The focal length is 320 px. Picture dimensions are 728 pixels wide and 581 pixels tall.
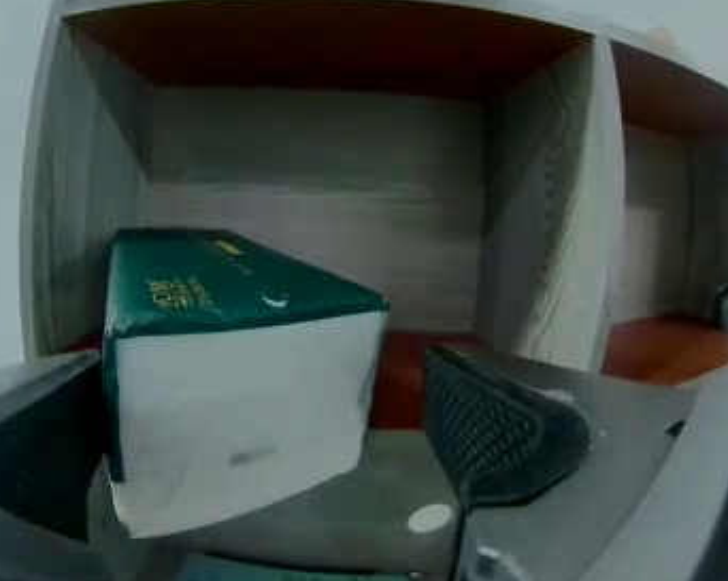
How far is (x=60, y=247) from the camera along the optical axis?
0.430 ft

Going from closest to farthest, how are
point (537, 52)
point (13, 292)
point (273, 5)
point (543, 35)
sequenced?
point (273, 5), point (543, 35), point (537, 52), point (13, 292)

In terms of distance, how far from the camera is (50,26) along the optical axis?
0.250 ft

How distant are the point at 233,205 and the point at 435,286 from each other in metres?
0.185

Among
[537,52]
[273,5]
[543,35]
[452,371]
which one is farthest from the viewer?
[537,52]

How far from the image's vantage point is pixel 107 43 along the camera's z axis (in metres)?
0.114

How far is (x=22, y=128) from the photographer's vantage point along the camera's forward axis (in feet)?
0.591

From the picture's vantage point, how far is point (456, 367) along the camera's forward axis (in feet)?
0.284

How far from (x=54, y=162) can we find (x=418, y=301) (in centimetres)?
28.6

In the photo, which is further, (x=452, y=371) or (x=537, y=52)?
(x=537, y=52)

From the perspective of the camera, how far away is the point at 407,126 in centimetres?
25.1

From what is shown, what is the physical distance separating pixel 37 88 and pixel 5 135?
0.781 feet

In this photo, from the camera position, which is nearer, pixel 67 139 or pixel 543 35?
pixel 67 139

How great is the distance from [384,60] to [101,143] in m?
0.201

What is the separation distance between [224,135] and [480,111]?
225 millimetres

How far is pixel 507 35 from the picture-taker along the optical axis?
0.142m

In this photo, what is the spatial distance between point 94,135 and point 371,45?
0.187m

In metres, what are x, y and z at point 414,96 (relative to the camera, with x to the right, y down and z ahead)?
(0.051, -0.158, 0.246)

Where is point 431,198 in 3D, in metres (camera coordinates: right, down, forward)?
(0.058, -0.074, 0.270)

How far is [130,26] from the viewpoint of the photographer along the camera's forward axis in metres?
0.104

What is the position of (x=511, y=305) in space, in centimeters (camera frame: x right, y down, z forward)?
(11.0, 1.4, 25.1)

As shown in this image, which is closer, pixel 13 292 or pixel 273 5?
pixel 273 5

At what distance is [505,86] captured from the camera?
0.216 m
